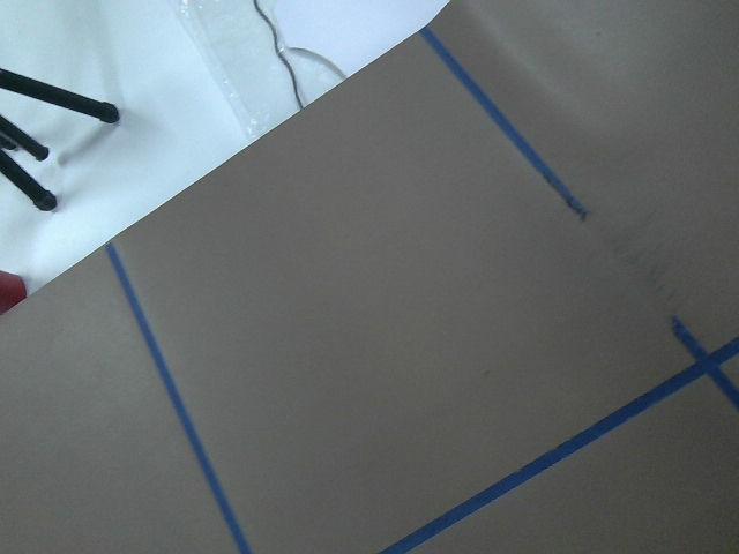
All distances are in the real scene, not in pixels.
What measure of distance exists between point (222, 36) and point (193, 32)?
0.169 feet

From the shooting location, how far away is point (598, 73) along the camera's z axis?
0.494 meters

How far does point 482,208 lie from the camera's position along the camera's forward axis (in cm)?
49.1

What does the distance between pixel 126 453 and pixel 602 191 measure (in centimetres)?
50.6

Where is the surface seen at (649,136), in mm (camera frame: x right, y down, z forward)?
(244, -125, 468)

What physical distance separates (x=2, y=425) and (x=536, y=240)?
0.576m

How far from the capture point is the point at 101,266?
585 millimetres

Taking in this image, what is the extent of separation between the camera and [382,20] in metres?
0.699

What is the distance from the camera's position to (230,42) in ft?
2.495

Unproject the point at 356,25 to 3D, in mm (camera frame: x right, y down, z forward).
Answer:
(-18, -336, 709)

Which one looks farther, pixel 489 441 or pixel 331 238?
pixel 331 238

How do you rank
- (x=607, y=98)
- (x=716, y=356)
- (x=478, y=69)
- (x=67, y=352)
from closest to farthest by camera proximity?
(x=716, y=356) < (x=607, y=98) < (x=478, y=69) < (x=67, y=352)

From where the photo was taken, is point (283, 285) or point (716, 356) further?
point (283, 285)

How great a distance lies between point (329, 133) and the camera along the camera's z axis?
1.814 feet

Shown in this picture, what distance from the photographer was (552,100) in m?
0.499

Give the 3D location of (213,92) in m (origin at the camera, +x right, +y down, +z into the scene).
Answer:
(-0.218, -0.261, 0.747)

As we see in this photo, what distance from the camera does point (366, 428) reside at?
46.9 centimetres

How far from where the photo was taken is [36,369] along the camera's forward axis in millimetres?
573

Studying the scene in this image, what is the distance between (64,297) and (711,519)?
0.637m

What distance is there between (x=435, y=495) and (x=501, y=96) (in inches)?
14.46

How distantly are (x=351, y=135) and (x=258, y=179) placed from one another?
4.25 inches

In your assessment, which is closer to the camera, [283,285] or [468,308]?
[468,308]

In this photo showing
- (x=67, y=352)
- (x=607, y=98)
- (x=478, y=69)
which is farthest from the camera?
(x=67, y=352)
